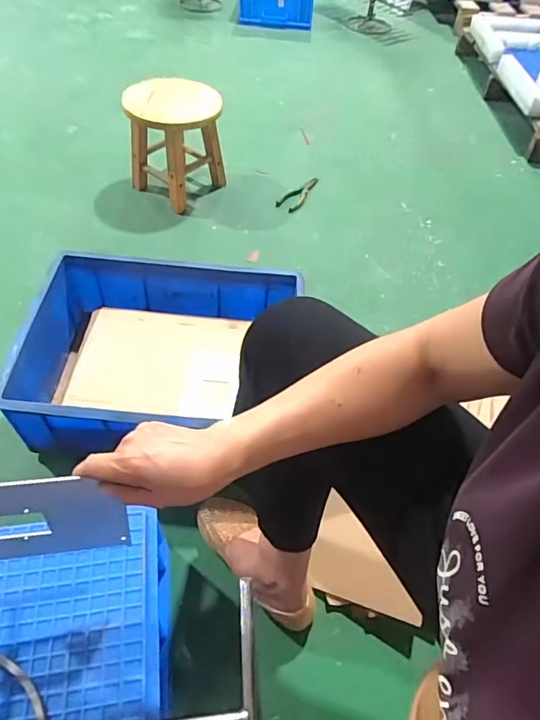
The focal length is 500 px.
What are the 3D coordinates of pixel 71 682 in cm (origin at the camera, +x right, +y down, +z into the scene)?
(-22.5, 36.6, 57.1)

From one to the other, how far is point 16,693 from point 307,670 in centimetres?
39.3

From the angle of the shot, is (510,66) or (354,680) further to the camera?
(510,66)

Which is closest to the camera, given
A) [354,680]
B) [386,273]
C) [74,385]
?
[354,680]

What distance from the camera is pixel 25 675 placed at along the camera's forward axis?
1.857 ft

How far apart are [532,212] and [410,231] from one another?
1.466ft

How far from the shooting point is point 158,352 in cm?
102.4

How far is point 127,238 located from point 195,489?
1142mm

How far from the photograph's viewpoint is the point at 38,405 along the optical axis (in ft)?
2.554

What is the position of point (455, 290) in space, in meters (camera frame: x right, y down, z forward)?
(0.499, -0.189, 1.335)

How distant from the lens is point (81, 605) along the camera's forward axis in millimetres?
618

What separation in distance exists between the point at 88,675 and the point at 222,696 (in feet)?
0.737

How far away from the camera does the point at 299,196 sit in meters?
1.583

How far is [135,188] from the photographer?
153.2 cm

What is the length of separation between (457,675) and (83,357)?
0.904 metres

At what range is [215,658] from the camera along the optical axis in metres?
0.743

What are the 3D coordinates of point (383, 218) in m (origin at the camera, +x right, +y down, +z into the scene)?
(0.341, -0.429, 1.495)

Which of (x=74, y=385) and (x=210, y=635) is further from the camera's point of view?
(x=74, y=385)

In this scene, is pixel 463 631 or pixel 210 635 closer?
pixel 463 631

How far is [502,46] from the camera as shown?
232.8 centimetres

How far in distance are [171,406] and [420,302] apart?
2.292 ft

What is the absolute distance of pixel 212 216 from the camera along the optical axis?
146.3 cm

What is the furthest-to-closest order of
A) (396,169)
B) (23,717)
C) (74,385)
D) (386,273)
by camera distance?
1. (396,169)
2. (386,273)
3. (74,385)
4. (23,717)
